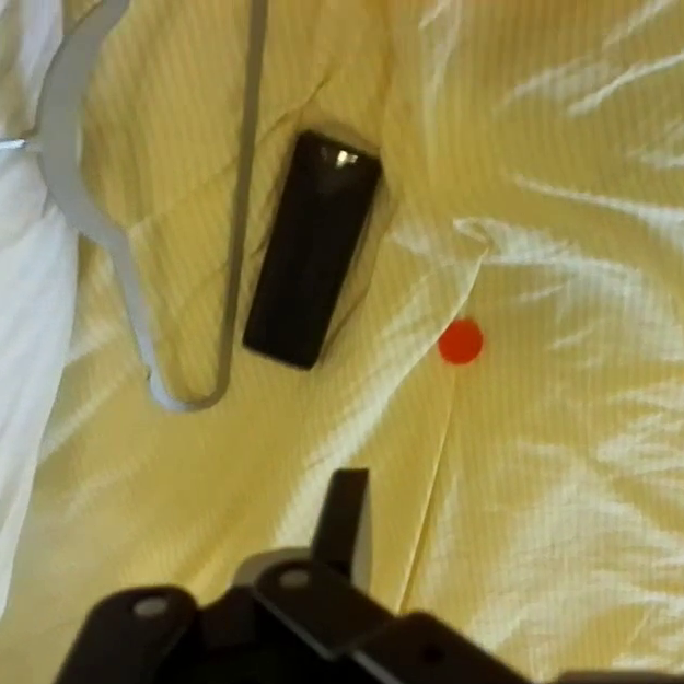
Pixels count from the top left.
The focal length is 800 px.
### So how long's the phone seen at (314, 251)?
It's 158 mm long.

### Measure the blanket seen at (611, 438) to the phone seen at (314, 251), straight line.
Looks like 263 mm.

### How much distance separates the camera from the phone seen at (314, 251)?
Estimated at 521 mm.

### Where along the depth axis is the red token seen at (461, 342), counting from the camera?
Maybe 571 mm.

### the phone seen at (314, 251) how wide
The phone seen at (314, 251): about 55 mm.

